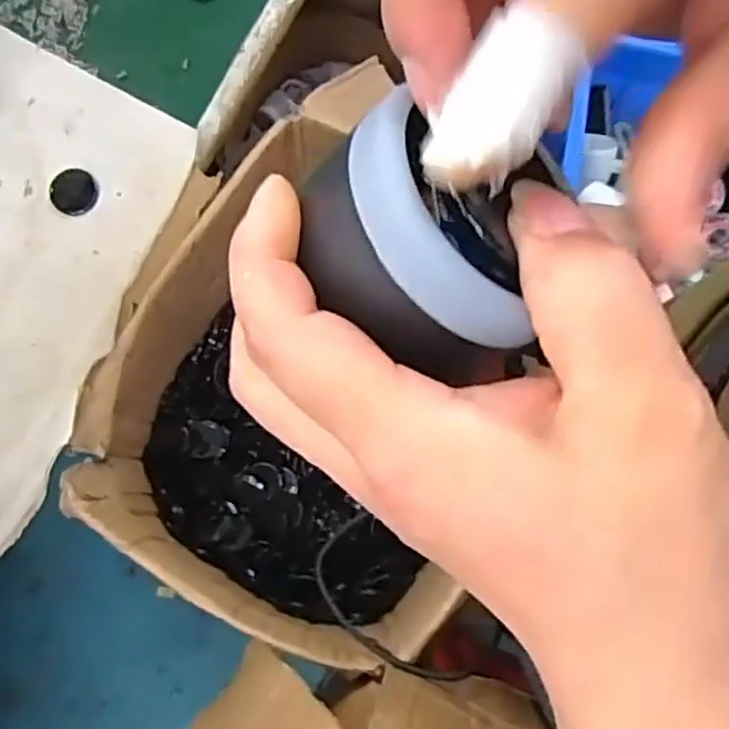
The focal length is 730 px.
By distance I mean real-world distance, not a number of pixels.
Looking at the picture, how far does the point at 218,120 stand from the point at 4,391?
10.86 inches

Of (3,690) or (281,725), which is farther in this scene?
(3,690)

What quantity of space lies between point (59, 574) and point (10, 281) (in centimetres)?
88.1

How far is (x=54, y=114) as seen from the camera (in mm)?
589

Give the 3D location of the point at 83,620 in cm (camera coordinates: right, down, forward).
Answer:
(-50.0, 45.6, 128.0)

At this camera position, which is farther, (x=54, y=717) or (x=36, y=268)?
(x=54, y=717)

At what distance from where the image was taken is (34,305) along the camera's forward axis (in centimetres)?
55.8

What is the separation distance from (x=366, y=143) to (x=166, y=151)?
1.585 feet

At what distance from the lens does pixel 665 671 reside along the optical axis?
0.14 m

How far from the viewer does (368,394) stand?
0.13 meters

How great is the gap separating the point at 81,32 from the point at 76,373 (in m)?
0.30

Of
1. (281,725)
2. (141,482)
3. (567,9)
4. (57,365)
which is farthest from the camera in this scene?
(141,482)

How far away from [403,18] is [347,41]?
1.17 meters

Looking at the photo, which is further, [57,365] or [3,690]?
[3,690]

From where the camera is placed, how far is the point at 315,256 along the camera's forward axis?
151mm

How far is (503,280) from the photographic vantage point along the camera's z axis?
0.453 feet

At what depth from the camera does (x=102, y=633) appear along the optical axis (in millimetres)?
1285

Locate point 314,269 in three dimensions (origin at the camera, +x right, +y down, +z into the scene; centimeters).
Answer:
(-1.1, -2.0, 15.0)

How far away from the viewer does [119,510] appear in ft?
1.92

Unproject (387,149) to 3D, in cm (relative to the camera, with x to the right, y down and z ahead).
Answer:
(0.4, -4.1, 13.8)

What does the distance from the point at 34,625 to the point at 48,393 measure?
0.88m

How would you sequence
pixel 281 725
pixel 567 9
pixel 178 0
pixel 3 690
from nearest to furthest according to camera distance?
1. pixel 567 9
2. pixel 281 725
3. pixel 178 0
4. pixel 3 690

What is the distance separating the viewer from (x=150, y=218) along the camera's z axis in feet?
1.86
